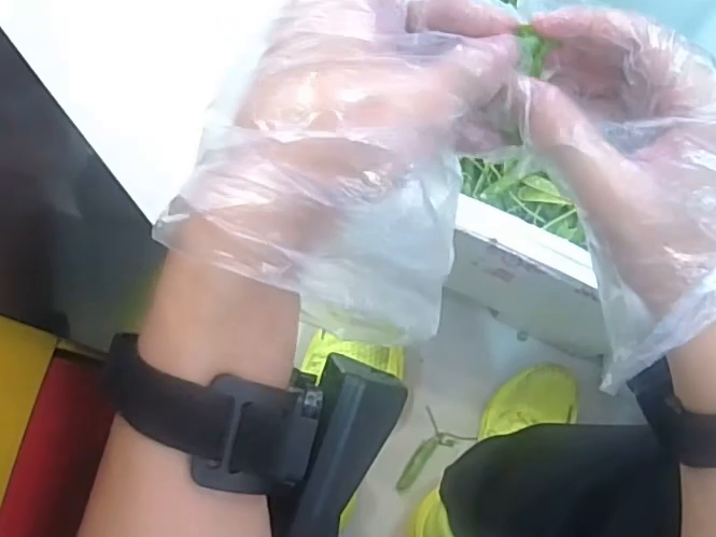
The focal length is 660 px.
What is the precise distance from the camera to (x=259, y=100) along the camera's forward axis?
0.19 m

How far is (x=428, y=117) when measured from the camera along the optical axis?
0.19 meters

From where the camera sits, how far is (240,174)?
0.18 meters

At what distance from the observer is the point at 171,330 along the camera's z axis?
0.19 m

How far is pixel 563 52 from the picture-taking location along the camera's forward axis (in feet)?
0.77

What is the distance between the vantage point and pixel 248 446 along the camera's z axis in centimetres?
19.9

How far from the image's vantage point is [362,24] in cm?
19.5

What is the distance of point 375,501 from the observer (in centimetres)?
74.1

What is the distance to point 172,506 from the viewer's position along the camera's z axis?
192mm
